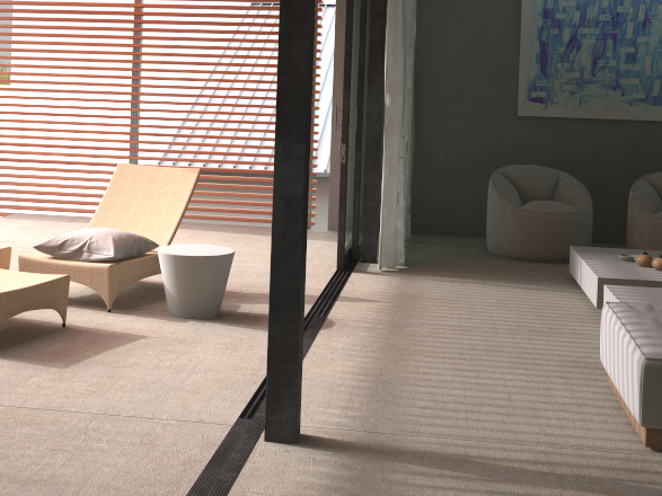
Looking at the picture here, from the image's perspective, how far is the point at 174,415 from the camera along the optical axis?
4.29 m

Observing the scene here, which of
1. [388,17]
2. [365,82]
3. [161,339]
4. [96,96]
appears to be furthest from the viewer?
[96,96]

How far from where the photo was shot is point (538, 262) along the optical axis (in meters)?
8.69

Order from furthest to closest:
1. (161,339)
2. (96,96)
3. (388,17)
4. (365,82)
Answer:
(96,96), (365,82), (388,17), (161,339)

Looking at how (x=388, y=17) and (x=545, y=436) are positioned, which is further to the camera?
(x=388, y=17)

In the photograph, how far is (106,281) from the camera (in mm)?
6096

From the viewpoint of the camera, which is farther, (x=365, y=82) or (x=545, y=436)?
(x=365, y=82)

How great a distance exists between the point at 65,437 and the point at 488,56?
23.0ft

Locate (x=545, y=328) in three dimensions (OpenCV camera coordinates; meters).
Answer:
(1.28, 0.47, 6.13)

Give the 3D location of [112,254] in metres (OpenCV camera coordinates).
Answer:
(-1.34, 0.04, 6.12)

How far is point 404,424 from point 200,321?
2.08m

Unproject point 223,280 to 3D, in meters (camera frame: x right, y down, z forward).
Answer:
(-0.65, 0.19, 6.10)

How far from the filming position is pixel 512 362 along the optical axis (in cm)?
531

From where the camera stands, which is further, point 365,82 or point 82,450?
point 365,82

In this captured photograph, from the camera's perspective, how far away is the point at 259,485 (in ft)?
11.6

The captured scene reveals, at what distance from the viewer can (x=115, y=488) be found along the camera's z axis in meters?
3.50

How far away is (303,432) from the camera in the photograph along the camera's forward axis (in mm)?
4088

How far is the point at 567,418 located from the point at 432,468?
3.00 ft

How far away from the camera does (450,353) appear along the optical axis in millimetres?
5440

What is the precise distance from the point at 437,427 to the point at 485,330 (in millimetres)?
1860

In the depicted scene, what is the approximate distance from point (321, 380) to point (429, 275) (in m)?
3.10

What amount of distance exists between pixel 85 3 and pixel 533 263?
17.7 feet

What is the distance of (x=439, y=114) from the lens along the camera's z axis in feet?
32.9
